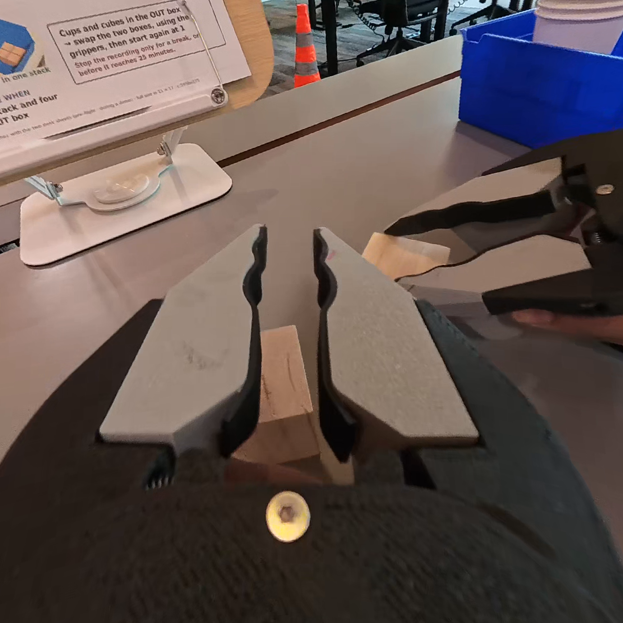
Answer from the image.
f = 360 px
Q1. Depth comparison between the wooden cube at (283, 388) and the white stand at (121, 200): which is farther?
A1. That would be the white stand.

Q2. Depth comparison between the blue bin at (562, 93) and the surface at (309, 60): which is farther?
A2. That would be the surface at (309, 60).

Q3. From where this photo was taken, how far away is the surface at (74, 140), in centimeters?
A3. About 24.2 centimeters from the camera.

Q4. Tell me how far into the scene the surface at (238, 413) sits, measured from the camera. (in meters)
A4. It's about 0.073 meters away.

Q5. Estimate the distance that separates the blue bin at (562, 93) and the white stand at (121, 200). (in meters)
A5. I get 0.459 meters.

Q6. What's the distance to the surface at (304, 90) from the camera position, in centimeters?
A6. About 57.8 centimeters.

